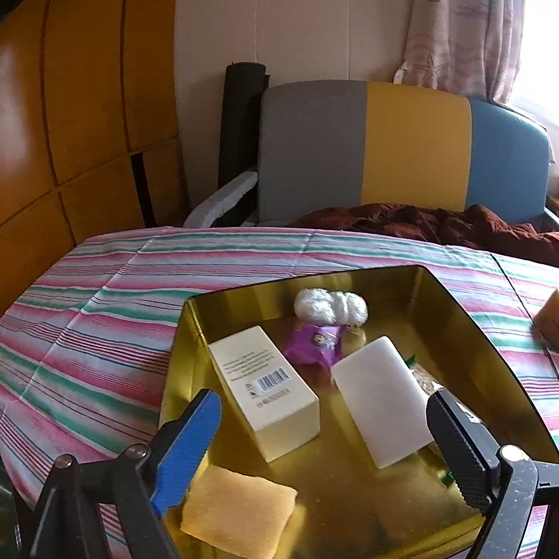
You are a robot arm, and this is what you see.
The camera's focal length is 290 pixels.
Input: Cutting a strip off one side of this photo to lose the purple packet @ (312,344) but keep the yellow sponge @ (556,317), which side should I cut, right or left?
Output: left
Input: Which way should a virtual pan shift the view, right or left, so that the yellow sponge drifts toward the centre?
Output: right
